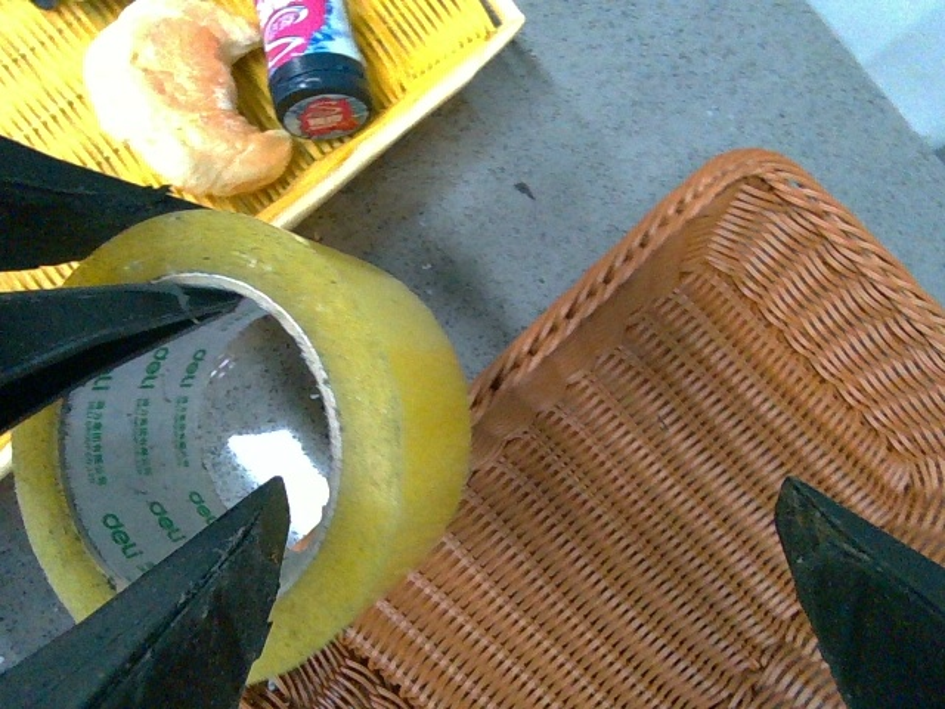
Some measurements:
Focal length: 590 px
Judging by the photo, is the basket located at (x=749, y=346) left of the gripper fingertips or right of them?
Right.

Would the tape located at (x=123, y=476) have to move left to line up with the gripper? (Y/N)
N.

Picture-wise, is the basket located at (x=749, y=346) up or down from the tape located at (x=123, y=476)?
Up.

Can you tell me whether moving the gripper 20 in forward would bring its fingertips beyond the basket located at (x=749, y=346)? (Y/N)
Y.

does moving the basket located at (x=749, y=346) to the tape located at (x=123, y=476) mean bringing it closer to the camera or farther from the camera?
Closer.

